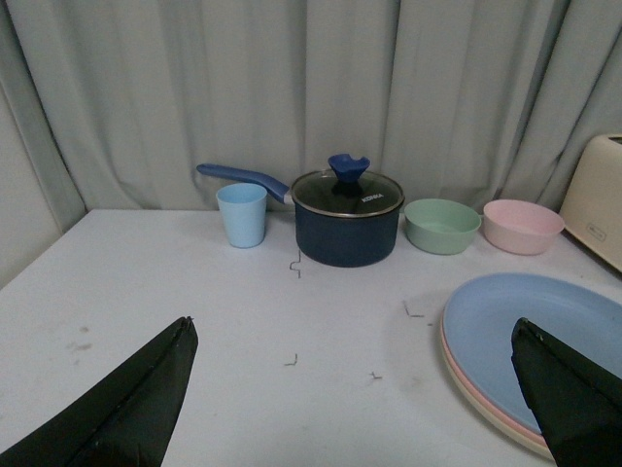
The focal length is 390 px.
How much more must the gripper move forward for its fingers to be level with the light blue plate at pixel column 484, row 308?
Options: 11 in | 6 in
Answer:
11 in
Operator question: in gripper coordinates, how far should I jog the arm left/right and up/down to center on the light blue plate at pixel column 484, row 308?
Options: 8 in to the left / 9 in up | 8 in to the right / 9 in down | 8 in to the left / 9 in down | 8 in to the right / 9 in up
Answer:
8 in to the right / 9 in down
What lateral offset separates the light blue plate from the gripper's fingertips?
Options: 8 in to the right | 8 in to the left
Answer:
8 in to the right
